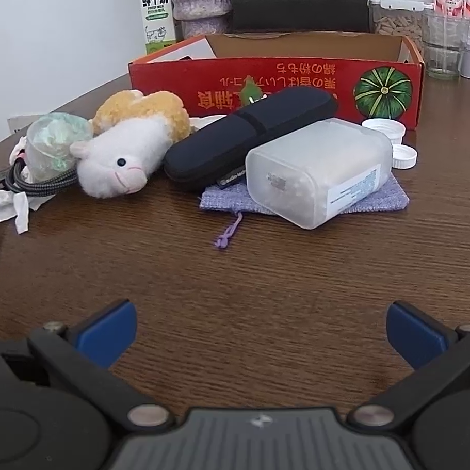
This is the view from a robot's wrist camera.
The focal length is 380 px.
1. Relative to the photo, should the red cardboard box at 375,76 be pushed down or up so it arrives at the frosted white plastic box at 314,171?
down
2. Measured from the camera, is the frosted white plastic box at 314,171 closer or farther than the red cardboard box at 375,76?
closer
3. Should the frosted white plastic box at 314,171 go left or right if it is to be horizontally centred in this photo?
left
